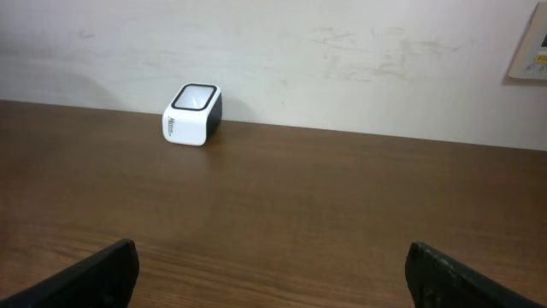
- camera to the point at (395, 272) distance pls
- approx. 300 millimetres
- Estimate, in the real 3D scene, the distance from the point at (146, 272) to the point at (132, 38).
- approx. 526 millimetres
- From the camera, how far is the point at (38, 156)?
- approx. 493 millimetres
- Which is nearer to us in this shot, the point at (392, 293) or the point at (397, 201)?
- the point at (392, 293)
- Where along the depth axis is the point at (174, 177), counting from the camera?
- approx. 448 millimetres
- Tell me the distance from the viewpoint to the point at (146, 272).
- approx. 290 millimetres
